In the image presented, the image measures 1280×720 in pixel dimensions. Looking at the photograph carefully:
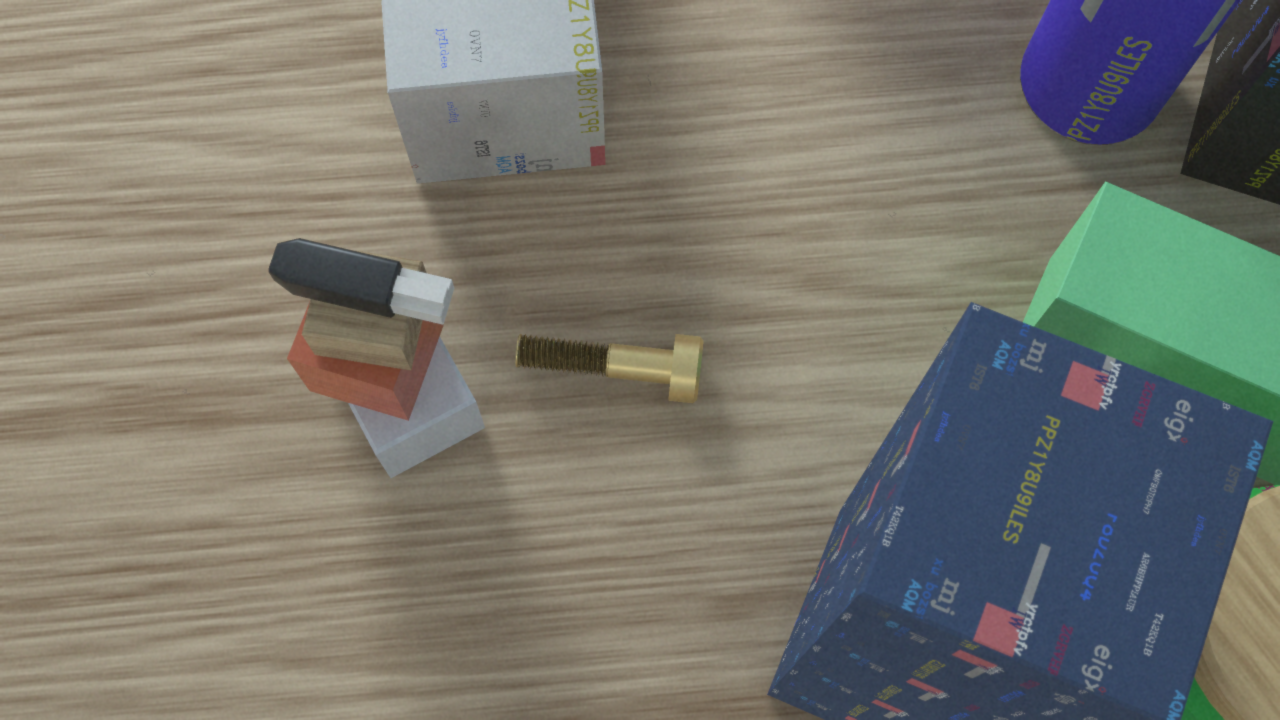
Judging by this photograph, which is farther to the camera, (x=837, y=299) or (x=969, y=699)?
(x=837, y=299)

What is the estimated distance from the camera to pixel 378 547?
500 mm

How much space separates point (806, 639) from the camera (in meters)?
0.397

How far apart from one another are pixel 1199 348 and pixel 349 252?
0.254m

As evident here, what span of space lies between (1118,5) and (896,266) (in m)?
0.117

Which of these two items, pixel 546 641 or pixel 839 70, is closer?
pixel 546 641

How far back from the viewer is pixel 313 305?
0.433 meters

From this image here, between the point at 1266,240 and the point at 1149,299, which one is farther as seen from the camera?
the point at 1266,240

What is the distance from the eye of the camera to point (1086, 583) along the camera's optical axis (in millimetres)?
292

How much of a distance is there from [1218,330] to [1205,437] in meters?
0.168

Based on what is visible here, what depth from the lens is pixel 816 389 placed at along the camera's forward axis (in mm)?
518

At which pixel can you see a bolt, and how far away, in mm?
[620, 361], 503 mm

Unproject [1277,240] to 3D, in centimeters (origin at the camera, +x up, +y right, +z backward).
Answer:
(4.3, 22.8, -53.6)

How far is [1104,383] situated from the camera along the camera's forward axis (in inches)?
11.99

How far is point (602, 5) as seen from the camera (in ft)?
1.850

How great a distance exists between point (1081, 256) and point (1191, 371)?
0.160 feet

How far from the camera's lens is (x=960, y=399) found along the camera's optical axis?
30.3 centimetres

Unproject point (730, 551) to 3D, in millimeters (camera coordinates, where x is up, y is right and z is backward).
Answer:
(-64, 30, -500)
